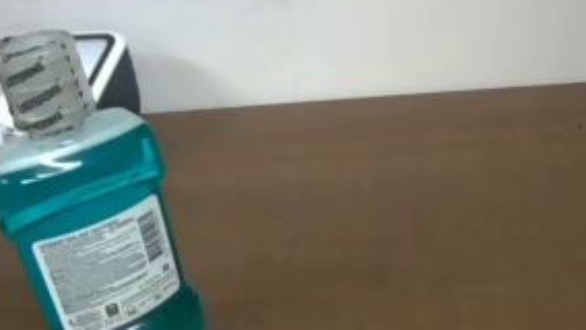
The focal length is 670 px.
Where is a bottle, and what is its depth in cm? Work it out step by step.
Pixel: (75, 176)
Opposite edges: (8, 235), (161, 172)
Apparent size = sqrt((161 - 8)**2 + (235 - 172)**2) = 165 px
True size ~ 6.9 cm
Depth = focal length * true size / apparent size = 670 * 6.9 / 165 = 28.0 cm
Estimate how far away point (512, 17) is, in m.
0.59
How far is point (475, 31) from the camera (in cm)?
59.5
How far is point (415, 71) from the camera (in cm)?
61.6
